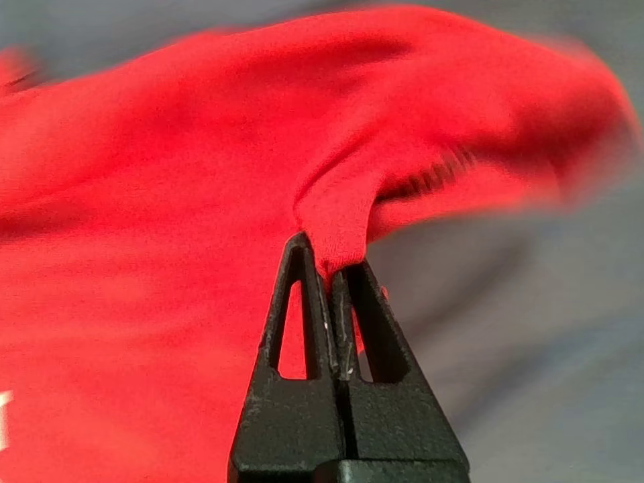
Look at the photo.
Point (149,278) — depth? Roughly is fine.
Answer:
0.17 metres.
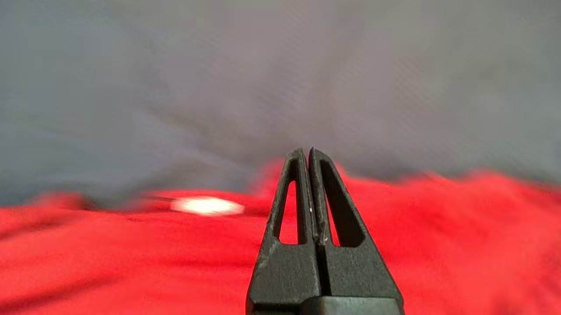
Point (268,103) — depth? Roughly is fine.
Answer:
0.26 metres.
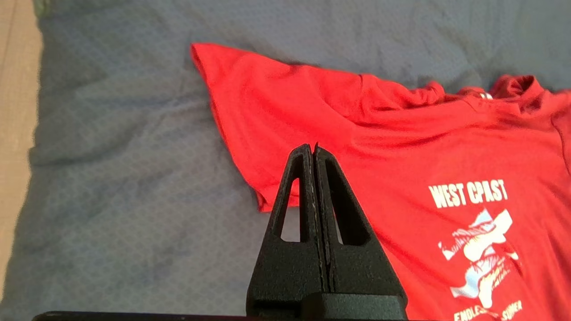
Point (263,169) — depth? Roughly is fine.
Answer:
0.25 metres.
